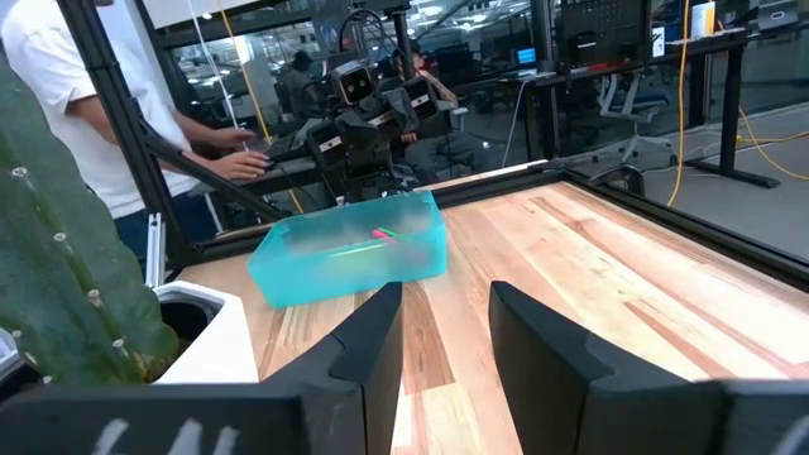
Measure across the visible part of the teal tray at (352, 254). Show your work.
Physical size ≈ 24.7 cm
Opposite edges: (249, 270), (446, 229)
Size in pixels = √((446 − 249)² + (270 − 229)²) = 201 px
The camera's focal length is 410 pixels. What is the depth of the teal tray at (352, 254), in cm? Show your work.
Distance = focal length × physical size ÷ size in pixels = 410 × 24.7 ÷ 201 = 50.4 cm
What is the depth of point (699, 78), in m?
3.71
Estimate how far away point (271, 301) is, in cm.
52.2
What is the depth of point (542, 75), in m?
2.39
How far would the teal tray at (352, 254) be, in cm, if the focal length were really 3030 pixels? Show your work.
Distance = focal length × physical size ÷ size in pixels = 3030 × 24.7 ÷ 201 = 372.3 cm
